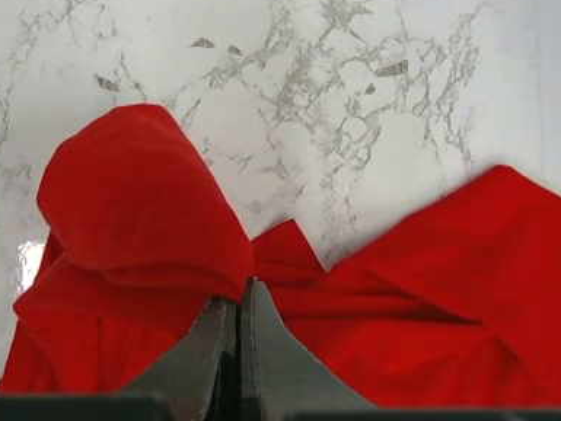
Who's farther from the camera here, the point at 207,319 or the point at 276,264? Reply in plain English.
The point at 276,264 is further.
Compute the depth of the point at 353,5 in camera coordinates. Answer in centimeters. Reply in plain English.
It's 37.9 cm away.
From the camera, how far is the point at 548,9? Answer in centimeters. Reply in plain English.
I'd say 42.0 cm.
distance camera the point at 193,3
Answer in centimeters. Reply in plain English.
Its depth is about 35.0 cm.
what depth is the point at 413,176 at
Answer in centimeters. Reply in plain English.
The depth is 38.3 cm.
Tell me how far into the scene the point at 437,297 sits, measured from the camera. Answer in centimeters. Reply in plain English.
Close to 34.3 cm.
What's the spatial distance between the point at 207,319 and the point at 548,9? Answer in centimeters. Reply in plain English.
About 40.4 cm apart.
